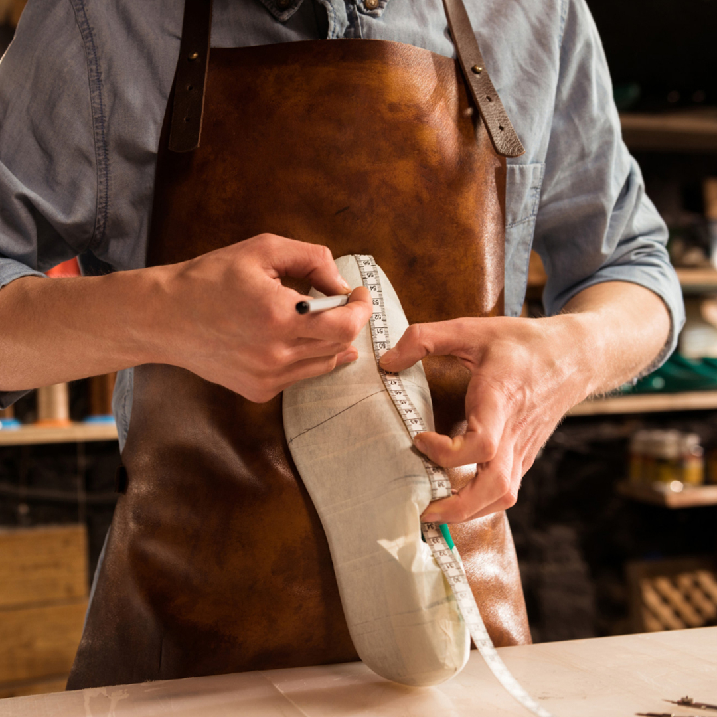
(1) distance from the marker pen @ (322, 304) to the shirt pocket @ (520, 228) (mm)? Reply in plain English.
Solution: Straight-line distance, the marker pen @ (322, 304) to the shirt pocket @ (520, 228): 297 mm.
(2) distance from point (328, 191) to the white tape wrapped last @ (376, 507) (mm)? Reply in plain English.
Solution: Straight-line distance, point (328, 191) to the white tape wrapped last @ (376, 507): 242 mm.
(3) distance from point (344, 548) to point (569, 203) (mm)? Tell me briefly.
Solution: Straight-line distance, point (344, 548) to point (569, 203): 392 mm.
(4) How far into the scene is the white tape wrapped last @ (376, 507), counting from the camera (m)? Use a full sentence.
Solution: From the lens, the white tape wrapped last @ (376, 507) is about 0.690 m away.
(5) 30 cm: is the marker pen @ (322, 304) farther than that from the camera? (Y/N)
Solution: Y
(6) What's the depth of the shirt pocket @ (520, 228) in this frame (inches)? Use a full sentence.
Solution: Measured from the camera, the shirt pocket @ (520, 228) is 35.1 in away.
